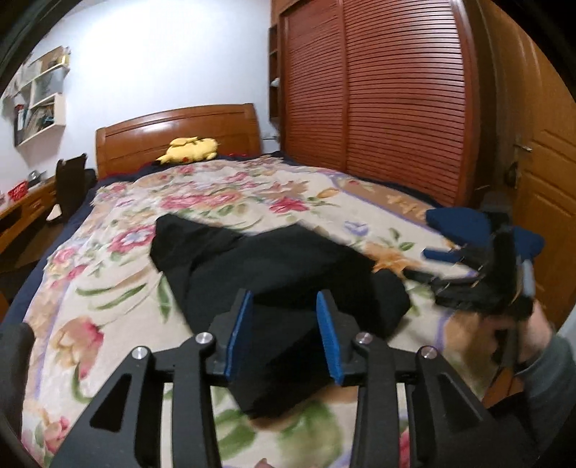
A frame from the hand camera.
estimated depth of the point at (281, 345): 17.0 cm
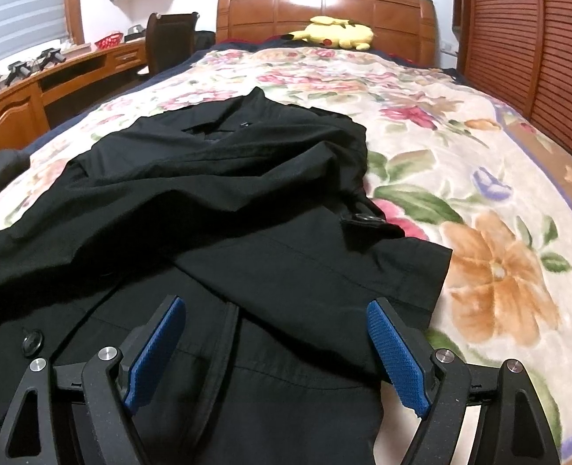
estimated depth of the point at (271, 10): 133.9 cm
